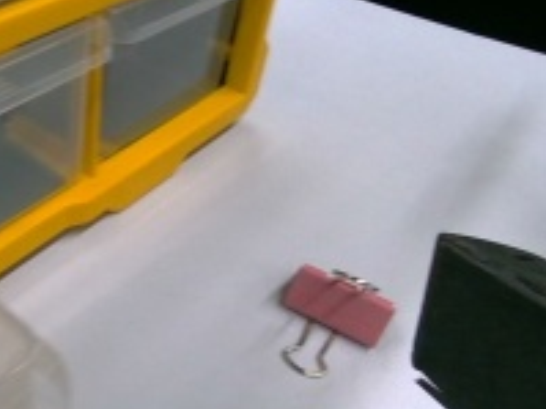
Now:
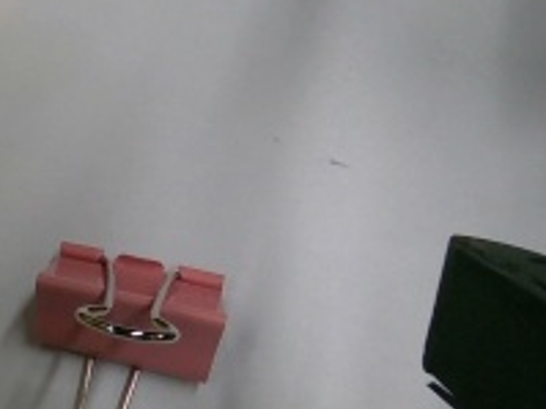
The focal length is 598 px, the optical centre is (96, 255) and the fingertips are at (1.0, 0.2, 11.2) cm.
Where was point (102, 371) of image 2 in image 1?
[317, 328]
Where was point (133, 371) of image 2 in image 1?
[334, 333]
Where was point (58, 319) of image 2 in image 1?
[303, 293]
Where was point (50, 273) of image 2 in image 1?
[300, 272]
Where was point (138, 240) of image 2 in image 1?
[347, 273]
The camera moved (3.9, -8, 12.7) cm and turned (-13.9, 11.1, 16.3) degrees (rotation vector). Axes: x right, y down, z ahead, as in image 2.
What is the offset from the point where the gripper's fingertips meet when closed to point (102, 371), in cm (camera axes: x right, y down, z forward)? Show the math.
In image 1: (317, 328)
Lens distortion: small
With the camera's turn undone = (317, 328) rotated by (13.9, -11.1, -16.3) degrees = (186, 137)
Shift in y = 137 - 371 = -234 px
Pixels from centre = 137 - 255 = -118 px
Depth = (focal length * move down - pixels from centre * move ahead) / shift = (598 * (-8) - (-118) * 12.7) / (-234) = (-4784 - (-1498.6)) / (-234) = -3285.4 / (-234) = 14.0 cm
Right of the camera = (x - centre x) * depth / focal length = (102 - 96) * 14.0 / 598 = 0.1 cm
Down from the camera = (y - centre y) * depth / focal length = (371 - 255) * 14.0 / 598 = 2.7 cm
From the fingertips = (right, down, depth) - fingertips = (0.1, 2.7, 14.0) - (1.0, 0.2, 11.2) = (-0.9, 2.5, 2.8) cm
Between the fingers? no
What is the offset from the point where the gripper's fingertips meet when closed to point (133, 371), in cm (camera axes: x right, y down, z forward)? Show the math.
In image 1: (334, 333)
Lens distortion: small
With the camera's turn undone = (334, 333) rotated by (13.9, -11.1, -16.3) degrees = (202, 137)
Shift in y = 137 - 371 = -234 px
Pixels from centre = 137 - 255 = -118 px
Depth = (focal length * move down - pixels from centre * move ahead) / shift = (598 * (-8) - (-118) * 12.7) / (-234) = (-4784 - (-1498.6)) / (-234) = -3285.4 / (-234) = 14.0 cm
Right of the camera = (x - centre x) * depth / focal length = (133 - 96) * 14.0 / 598 = 0.9 cm
Down from the camera = (y - centre y) * depth / focal length = (371 - 255) * 14.0 / 598 = 2.7 cm
From the fingertips = (right, down, depth) - fingertips = (0.9, 2.7, 14.0) - (1.0, 0.2, 11.2) = (-0.1, 2.5, 2.8) cm
Between the fingers? no
